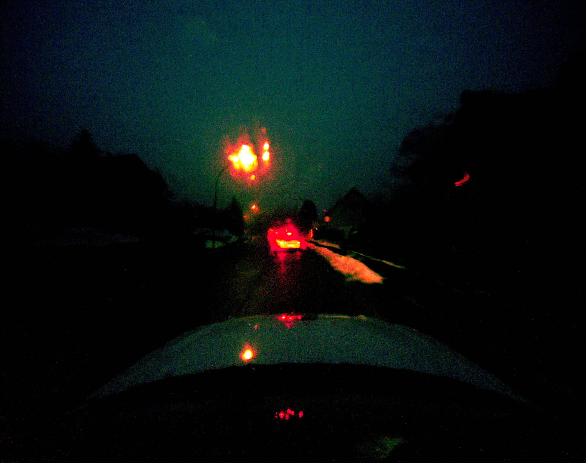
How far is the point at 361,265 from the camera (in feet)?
24.4

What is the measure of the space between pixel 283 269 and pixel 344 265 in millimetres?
2430

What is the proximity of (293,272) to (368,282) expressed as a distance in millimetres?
2727

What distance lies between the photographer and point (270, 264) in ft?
33.2

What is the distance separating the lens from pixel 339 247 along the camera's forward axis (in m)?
18.1

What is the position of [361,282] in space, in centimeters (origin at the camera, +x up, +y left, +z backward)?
(-155, -194, -662)

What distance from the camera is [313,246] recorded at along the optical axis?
19.4 meters

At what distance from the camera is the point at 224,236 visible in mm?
28920

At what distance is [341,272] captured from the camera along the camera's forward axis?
26.3 ft

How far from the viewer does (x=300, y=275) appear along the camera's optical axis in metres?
7.36

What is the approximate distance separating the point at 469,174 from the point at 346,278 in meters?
10.3

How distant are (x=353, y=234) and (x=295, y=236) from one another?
4.15 m

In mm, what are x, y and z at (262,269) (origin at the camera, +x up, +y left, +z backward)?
(-1565, 1422, -8957)

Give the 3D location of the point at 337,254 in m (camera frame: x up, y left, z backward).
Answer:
(-1.27, -2.09, -11.39)

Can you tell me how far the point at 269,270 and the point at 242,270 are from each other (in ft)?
3.38

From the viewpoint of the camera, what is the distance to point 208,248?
1793 cm

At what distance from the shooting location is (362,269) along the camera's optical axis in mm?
7097
